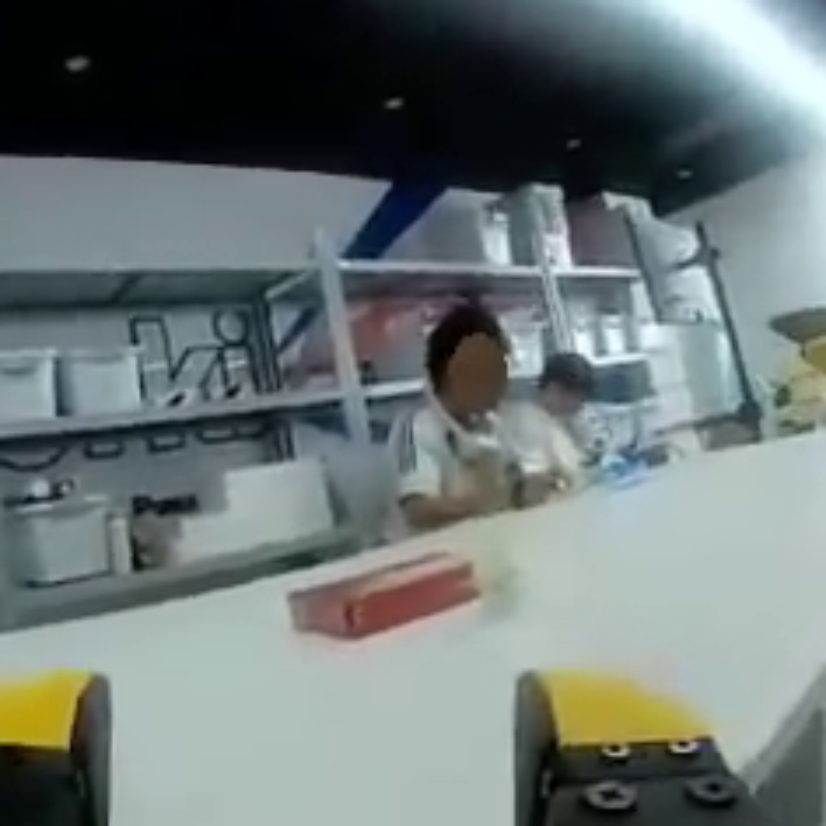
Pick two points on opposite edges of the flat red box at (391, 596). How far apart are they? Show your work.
Real span ≈ 23.7 cm
Edge pixels: (296, 623), (475, 573)
Span in the image = √((475 − 296)² + (623 − 573)²) = 186 px
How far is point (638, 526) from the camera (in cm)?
114.6
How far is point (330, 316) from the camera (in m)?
3.11
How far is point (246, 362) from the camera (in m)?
3.50
